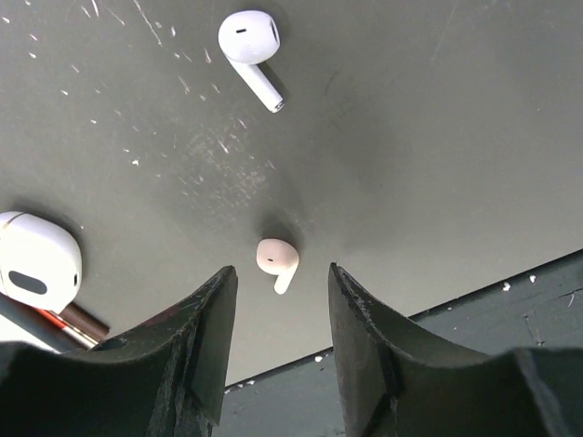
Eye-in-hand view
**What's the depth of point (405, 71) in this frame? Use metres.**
0.116 m.

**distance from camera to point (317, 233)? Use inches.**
6.1 in.

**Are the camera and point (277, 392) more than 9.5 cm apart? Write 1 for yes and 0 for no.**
1

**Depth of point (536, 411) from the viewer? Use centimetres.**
3.1 cm.

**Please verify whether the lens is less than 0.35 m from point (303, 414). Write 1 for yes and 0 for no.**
1

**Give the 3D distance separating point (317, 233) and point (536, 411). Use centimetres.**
12.6 cm.

